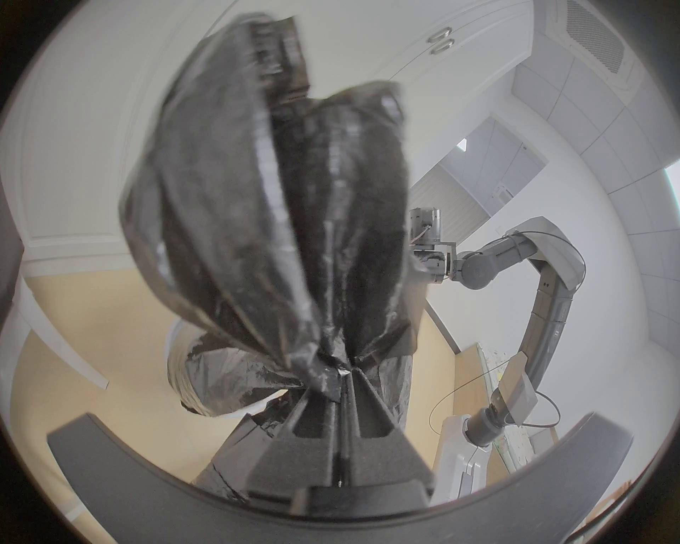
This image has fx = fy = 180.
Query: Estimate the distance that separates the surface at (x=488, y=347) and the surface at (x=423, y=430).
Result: I get 4.9ft.
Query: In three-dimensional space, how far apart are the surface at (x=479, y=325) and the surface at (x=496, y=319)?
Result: Straight line: 0.7ft.
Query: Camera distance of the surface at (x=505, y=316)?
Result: Looks like 5.1ft.
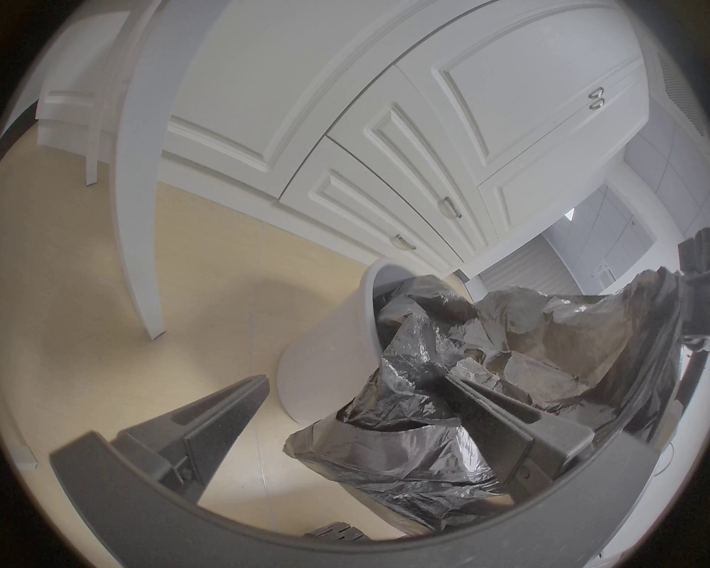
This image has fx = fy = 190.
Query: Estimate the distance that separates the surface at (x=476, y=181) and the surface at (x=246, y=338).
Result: I get 2.2ft.
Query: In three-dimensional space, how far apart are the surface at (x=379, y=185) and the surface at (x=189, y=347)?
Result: Straight line: 1.6ft.
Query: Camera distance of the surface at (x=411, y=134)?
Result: Looks like 1.1ft.
